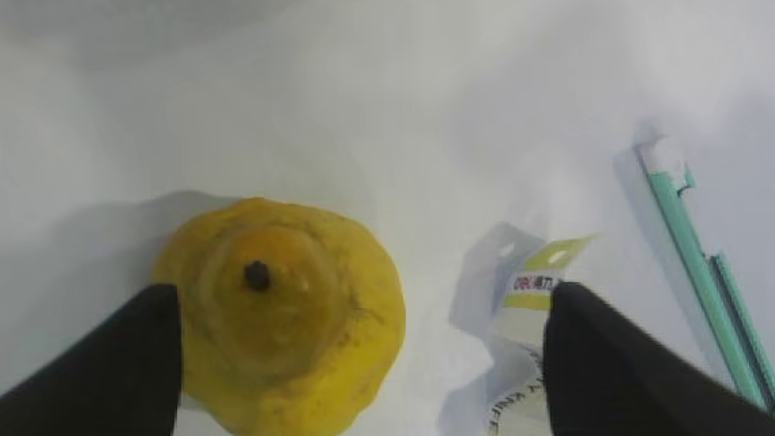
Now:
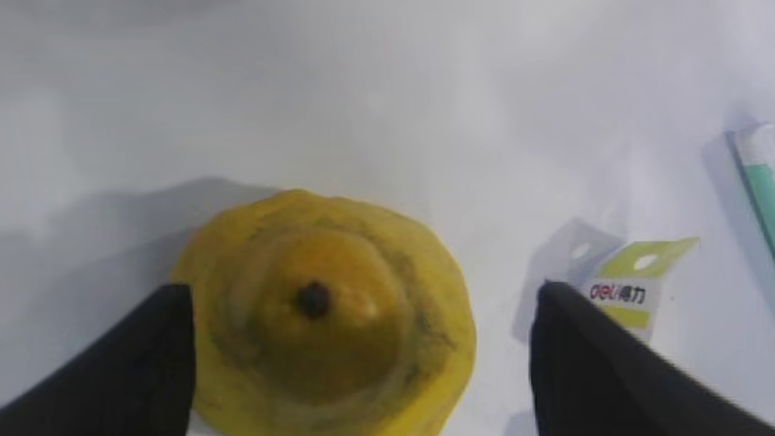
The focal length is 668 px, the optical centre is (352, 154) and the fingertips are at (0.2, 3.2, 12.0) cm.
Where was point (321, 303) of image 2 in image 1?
[262, 278]
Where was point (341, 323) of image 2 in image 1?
[280, 295]
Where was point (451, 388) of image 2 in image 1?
[381, 356]
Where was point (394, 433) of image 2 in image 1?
[332, 390]
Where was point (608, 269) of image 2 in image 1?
[529, 264]
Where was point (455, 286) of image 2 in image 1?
[386, 274]
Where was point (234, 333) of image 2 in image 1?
[201, 309]
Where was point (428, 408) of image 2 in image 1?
[360, 370]
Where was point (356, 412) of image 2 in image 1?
[297, 368]
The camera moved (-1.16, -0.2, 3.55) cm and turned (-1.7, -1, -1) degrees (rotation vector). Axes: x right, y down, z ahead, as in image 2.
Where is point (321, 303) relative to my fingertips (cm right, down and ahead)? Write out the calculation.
Same point in image 1: (262, 278)
Lens distortion: small
Corrected for the turn = (262, 278) rotated by (1.7, 1, 1) degrees = (272, 256)
Disparity in x = 272 - 321 = -49 px
Pixels from centre = 272 - 352 = -80 px
Depth = (focal length * move right - pixels from centre * move ahead) / disparity = (668 * (-1.16) - (-80) * 3.55) / (-49) = (-774.88 - (-284)) / (-49) = -490.88 / (-49) = 10.0 cm
Right of the camera = (x - centre x) * depth / focal length = (321 - 352) * 10.0 / 668 = -0.5 cm
Down from the camera = (y - centre y) * depth / focal length = (303 - 154) * 10.0 / 668 = 2.2 cm
Offset = (right, down, depth) - fingertips = (-0.5, 2.2, 10.0) - (0.2, 3.2, 12.0) = (-0.7, -1.0, -2.0) cm
Would closing now pinch that exact spot? maybe
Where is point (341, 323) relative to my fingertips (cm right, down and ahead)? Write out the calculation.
Same point in image 1: (280, 295)
Lens distortion: small
Corrected for the turn = (280, 295) rotated by (1.7, 1, 1) degrees = (290, 273)
Disparity in x = 290 - 341 = -51 px
Pixels from centre = 290 - 352 = -62 px
Depth = (focal length * move right - pixels from centre * move ahead) / disparity = (668 * (-1.16) - (-62) * 3.55) / (-51) = (-774.88 - (-220.1)) / (-51) = -554.78 / (-51) = 10.9 cm
Right of the camera = (x - centre x) * depth / focal length = (341 - 352) * 10.9 / 668 = -0.2 cm
Down from the camera = (y - centre y) * depth / focal length = (323 - 154) * 10.9 / 668 = 2.8 cm
Offset = (right, down, depth) - fingertips = (-0.2, 2.8, 10.9) - (0.2, 3.2, 12.0) = (-0.4, -0.4, -1.1) cm
Would closing now pinch that exact spot? yes
